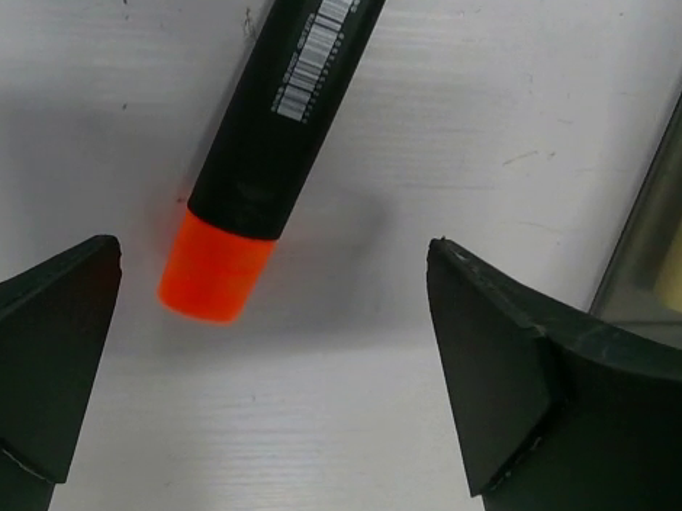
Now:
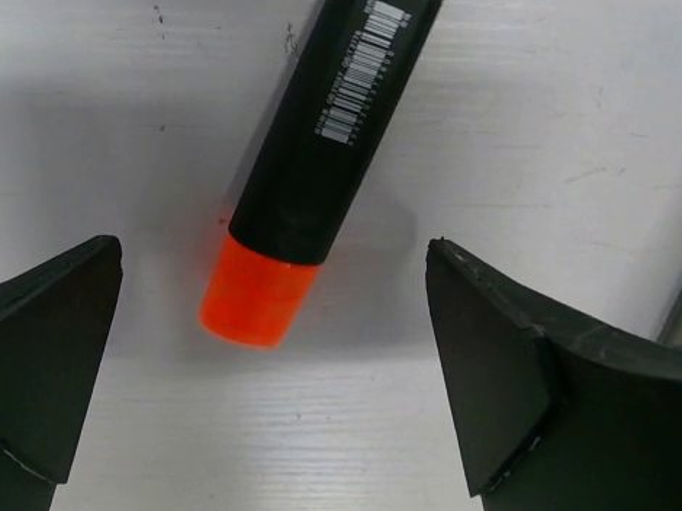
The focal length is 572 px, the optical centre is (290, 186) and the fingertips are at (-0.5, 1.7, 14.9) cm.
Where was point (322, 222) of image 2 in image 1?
[279, 198]
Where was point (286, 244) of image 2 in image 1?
[244, 219]
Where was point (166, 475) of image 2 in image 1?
[121, 462]
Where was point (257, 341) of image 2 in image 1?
[214, 317]
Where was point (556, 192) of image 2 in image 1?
[494, 174]
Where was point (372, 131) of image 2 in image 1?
[324, 109]
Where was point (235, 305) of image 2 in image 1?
[194, 280]
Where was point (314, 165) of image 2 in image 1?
[270, 142]
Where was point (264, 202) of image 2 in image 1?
[223, 178]
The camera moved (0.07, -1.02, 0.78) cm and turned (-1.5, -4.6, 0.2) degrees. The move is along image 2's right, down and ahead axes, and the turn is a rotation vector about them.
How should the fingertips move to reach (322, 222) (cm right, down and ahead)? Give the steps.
Same point in image 1: (279, 198)
Lens distortion: small
Corrected for the turn = (279, 198) rotated by (1.5, 4.6, -0.2) degrees = (325, 183)
Shift in y = 183 - 222 = -39 px
Pixels from centre = 183 - 186 = -3 px
Depth = (focal length * move down - pixels from centre * move ahead) / shift = (572 * (-1.02) - (-3) * 0.78) / (-39) = (-583.44 - (-2.34)) / (-39) = -581.1 / (-39) = 14.9 cm
Right of the camera = (x - centre x) * depth / focal length = (322 - 290) * 14.9 / 572 = 0.8 cm
Down from the camera = (y - centre y) * depth / focal length = (222 - 186) * 14.9 / 572 = 0.9 cm
From the fingertips = (right, down, depth) - fingertips = (0.8, 0.9, 14.9) - (-0.5, 1.7, 14.9) = (1.3, -0.8, 0.0) cm
Between the fingers? maybe
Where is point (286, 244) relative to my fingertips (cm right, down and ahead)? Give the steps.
Same point in image 1: (244, 219)
Lens distortion: small
Corrected for the turn = (244, 219) rotated by (1.5, 4.6, -0.2) degrees = (290, 204)
Shift in y = 204 - 244 = -40 px
Pixels from centre = 204 - 186 = 18 px
Depth = (focal length * move down - pixels from centre * move ahead) / shift = (572 * (-1.02) - 18 * 0.78) / (-40) = (-583.44 - 14.04) / (-40) = -597.48 / (-40) = 14.9 cm
Right of the camera = (x - centre x) * depth / focal length = (286 - 290) * 14.9 / 572 = -0.1 cm
Down from the camera = (y - centre y) * depth / focal length = (244 - 186) * 14.9 / 572 = 1.5 cm
From the fingertips = (right, down, depth) - fingertips = (-0.1, 1.5, 14.9) - (-0.5, 1.7, 14.9) = (0.4, -0.2, 0.0) cm
Between the fingers? yes
